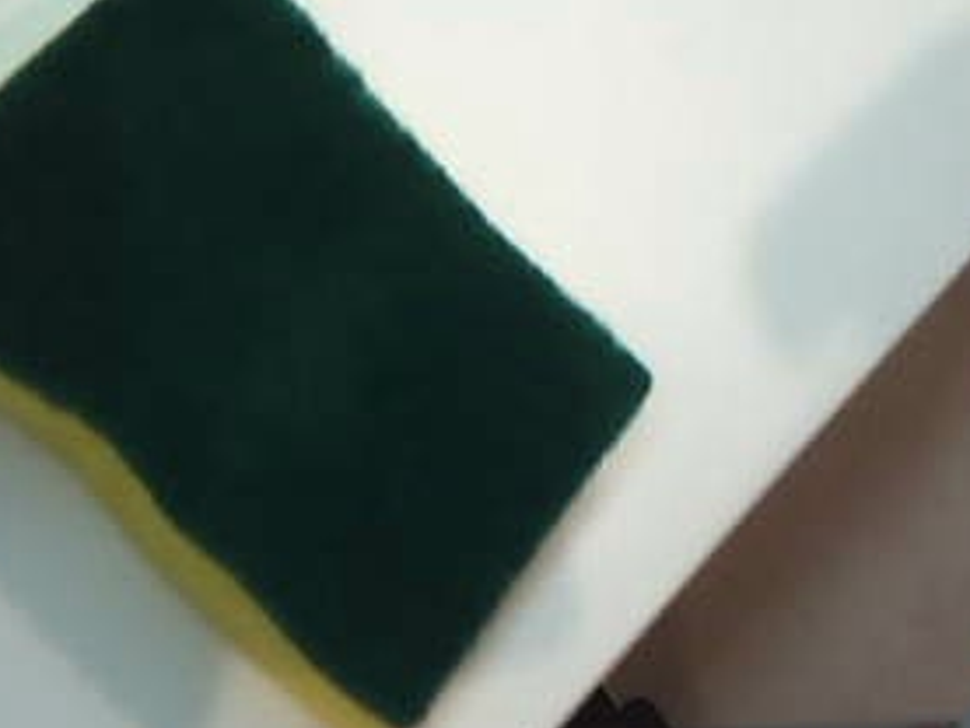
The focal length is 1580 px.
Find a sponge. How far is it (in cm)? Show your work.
Position in the image: (187, 253)
Edges: (11, 81), (497, 600)
Apparent span = sqrt((497 - 11)**2 + (600 - 81)**2) = 711 px
Actual span ~ 10.0 cm
Depth = focal length * actual span / apparent span = 1580 * 10.0 / 711 = 22.2 cm
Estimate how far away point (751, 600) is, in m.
1.169
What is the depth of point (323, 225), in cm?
23.1
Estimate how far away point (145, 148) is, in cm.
21.8
